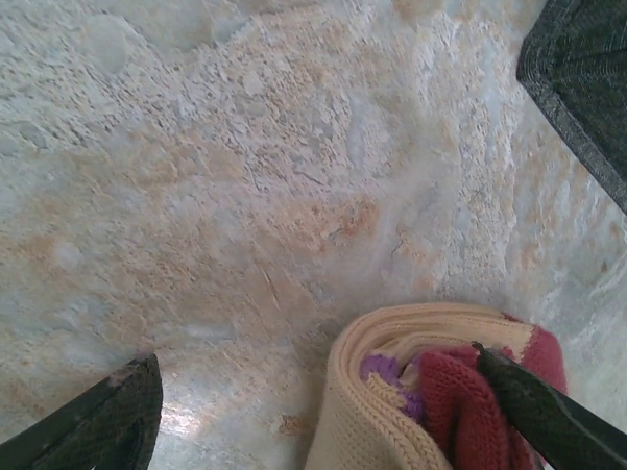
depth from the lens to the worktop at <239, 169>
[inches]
3.8 in
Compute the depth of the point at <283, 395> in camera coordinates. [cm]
11.6 cm
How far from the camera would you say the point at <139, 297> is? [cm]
9.3 cm
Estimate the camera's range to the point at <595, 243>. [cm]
17.3 cm
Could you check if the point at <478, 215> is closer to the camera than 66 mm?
no
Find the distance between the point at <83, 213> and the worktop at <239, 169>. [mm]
35 mm
